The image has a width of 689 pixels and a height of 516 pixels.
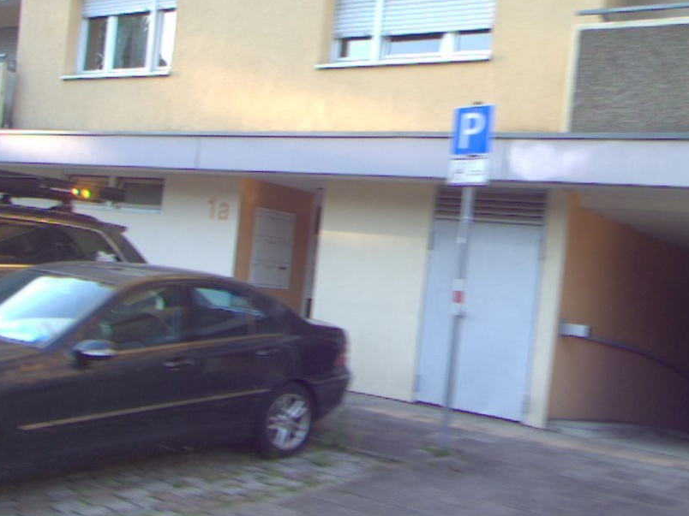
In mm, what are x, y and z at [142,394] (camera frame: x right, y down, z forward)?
(-1327, 882, 5774)

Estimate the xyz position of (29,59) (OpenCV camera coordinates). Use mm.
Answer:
(-5053, -3075, 14630)

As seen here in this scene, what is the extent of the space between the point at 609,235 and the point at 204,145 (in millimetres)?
5142

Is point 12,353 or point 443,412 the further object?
point 443,412

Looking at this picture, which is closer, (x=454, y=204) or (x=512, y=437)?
(x=512, y=437)

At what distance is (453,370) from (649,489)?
3.28 meters

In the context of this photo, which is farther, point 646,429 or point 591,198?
point 646,429

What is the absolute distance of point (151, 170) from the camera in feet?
40.2

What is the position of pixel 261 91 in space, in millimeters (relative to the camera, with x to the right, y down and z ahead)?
(-1051, -2087, 11452)

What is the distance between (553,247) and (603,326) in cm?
165

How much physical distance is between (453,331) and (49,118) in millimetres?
8090

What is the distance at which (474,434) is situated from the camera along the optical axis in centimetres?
815

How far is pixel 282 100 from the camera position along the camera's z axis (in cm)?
1123

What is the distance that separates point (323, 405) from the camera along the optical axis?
735 centimetres

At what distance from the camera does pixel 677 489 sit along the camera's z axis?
6.56m

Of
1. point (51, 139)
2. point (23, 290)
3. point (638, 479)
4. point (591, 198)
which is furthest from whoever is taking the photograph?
point (51, 139)

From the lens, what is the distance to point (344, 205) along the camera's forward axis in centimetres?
1064

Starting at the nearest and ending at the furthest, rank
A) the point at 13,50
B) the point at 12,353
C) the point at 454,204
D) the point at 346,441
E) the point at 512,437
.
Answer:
the point at 12,353
the point at 346,441
the point at 512,437
the point at 454,204
the point at 13,50

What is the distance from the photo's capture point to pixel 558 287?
8.83 metres

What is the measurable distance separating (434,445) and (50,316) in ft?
11.3

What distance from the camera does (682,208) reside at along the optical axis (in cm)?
840

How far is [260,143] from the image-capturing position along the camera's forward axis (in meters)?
10.5

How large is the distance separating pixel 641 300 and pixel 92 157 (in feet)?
25.7
